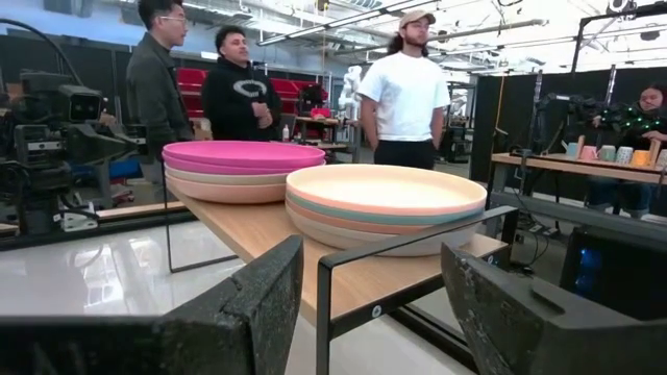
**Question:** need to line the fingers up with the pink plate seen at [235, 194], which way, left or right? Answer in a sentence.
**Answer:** The pink plate seen at [235, 194] is positioned to the gripper's left.

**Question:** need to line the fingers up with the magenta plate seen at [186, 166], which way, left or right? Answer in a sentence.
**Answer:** The magenta plate seen at [186, 166] is positioned to the gripper's left.

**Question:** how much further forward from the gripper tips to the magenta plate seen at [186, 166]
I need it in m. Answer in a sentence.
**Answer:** The forward offset of the magenta plate seen at [186, 166] from the gripper's fingertips along the gripper's axis is 0.235 m.

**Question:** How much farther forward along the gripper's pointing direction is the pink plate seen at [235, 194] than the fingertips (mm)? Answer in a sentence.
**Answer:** Looking down the gripper's axis, the fingertips are behind the pink plate seen at [235, 194] by 224 mm.

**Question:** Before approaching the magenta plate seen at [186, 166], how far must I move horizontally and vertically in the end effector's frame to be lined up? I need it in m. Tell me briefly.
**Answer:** Go 0.163 m left and 0.043 m down.

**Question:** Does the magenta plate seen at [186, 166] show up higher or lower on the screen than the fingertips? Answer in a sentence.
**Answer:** In the picture, the magenta plate seen at [186, 166] appears higher than the fingertips.

